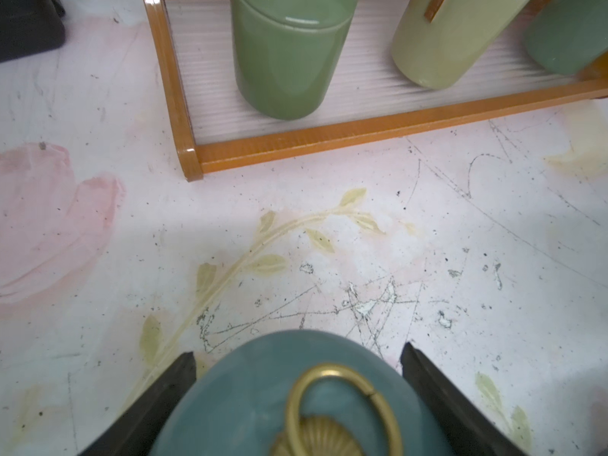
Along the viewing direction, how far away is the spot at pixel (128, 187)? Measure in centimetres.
18.1
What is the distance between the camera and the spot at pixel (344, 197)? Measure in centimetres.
21.3
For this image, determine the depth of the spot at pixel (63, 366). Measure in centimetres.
14.5
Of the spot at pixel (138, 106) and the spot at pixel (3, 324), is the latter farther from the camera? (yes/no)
no
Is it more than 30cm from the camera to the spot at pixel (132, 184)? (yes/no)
no
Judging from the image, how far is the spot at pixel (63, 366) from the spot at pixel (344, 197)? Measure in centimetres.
20.8
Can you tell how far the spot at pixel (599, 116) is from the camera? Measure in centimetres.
31.6
